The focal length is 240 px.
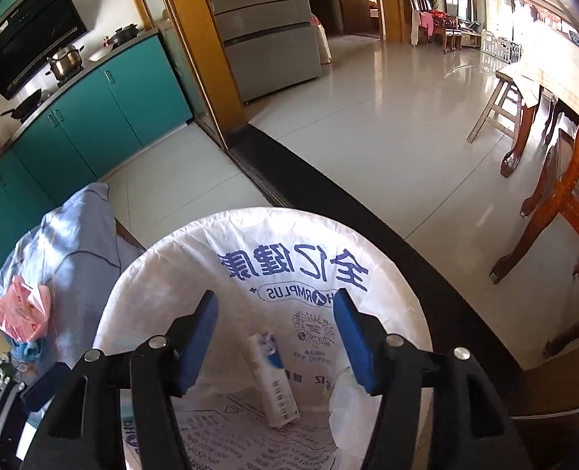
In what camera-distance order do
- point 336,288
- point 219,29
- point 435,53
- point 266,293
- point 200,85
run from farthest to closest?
point 435,53, point 219,29, point 200,85, point 266,293, point 336,288

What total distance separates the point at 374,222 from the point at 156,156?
137.7 cm

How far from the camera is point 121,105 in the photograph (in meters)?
1.142

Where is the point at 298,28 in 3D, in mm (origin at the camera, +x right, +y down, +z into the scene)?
(84, -1488, 1275)

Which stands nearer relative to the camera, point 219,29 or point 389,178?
point 389,178

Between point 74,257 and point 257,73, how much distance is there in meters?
1.644

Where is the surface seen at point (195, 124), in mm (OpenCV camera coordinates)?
(-671, -805, 1530)

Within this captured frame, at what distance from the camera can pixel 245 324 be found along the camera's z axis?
0.305 meters

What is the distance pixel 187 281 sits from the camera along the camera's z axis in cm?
24.9

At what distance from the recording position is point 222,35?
1.087m

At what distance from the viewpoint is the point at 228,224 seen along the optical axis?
231 mm

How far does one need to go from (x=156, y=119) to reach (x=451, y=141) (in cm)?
184.7

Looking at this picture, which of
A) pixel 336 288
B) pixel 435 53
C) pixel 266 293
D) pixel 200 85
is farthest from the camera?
pixel 435 53

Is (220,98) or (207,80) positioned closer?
(207,80)

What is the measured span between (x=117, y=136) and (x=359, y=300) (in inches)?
70.25

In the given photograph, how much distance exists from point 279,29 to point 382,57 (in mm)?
1474

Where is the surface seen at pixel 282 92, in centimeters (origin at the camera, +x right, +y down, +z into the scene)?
(-4.0, -106.9, 159.8)

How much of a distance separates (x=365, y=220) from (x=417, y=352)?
0.748 meters

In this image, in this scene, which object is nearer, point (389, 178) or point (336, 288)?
point (336, 288)

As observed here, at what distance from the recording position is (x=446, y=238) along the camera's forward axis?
70.1 centimetres

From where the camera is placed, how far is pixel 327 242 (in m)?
0.202

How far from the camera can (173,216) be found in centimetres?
98.6

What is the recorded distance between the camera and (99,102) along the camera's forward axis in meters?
1.020
